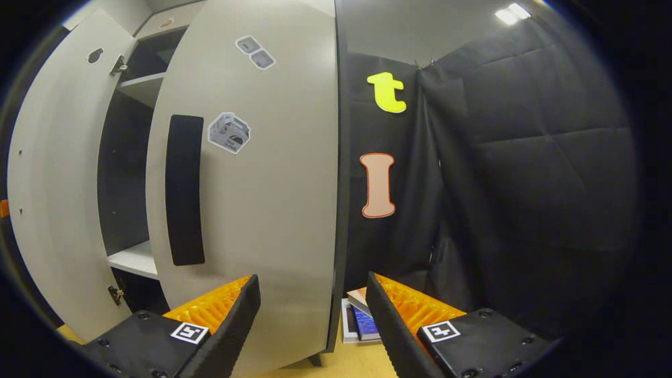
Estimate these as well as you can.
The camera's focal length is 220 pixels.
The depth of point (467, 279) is 29.3 inches.
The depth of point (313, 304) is 11.8 inches.
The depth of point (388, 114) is 38.6 inches.
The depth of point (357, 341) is 19.7 inches.
